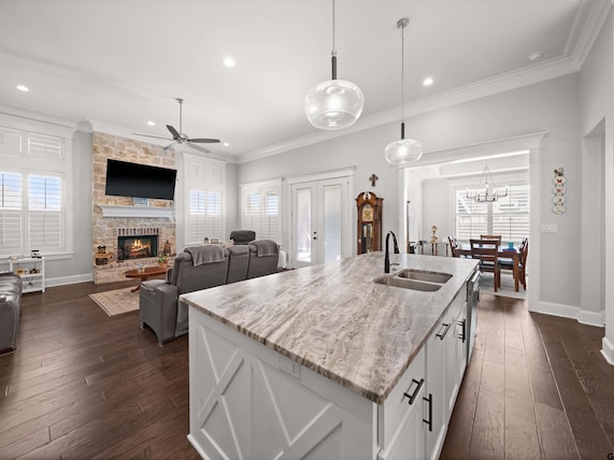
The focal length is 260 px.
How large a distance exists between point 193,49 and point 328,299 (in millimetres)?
3380

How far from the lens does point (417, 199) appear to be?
742cm

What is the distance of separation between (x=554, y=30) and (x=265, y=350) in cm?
430

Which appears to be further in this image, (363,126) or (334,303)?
(363,126)

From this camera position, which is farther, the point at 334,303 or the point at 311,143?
the point at 311,143

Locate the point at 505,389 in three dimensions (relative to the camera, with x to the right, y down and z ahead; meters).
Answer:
(1.52, 1.23, 2.02)

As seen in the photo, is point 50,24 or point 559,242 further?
point 559,242

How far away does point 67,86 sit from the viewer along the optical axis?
380 centimetres

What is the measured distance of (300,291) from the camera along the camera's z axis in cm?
161

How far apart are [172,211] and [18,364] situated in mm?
4571

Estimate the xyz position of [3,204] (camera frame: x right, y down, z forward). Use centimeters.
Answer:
(-538, -45, 434)

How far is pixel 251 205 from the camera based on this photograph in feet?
24.9

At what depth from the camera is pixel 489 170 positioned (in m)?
6.41

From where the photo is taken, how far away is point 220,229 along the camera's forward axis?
7573 mm

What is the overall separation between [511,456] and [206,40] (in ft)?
14.3

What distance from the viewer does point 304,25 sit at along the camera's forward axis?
106 inches

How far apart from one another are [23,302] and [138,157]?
3.48 m

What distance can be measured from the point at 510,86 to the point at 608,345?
334 centimetres

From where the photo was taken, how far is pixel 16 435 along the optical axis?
1491 millimetres

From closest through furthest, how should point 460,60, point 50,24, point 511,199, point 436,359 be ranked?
point 436,359
point 50,24
point 460,60
point 511,199

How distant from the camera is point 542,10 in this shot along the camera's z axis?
2.58m

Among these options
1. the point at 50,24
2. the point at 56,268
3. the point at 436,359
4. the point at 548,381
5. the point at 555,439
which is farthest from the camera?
the point at 56,268

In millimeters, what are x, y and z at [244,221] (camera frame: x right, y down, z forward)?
(-1937, -243, 7753)
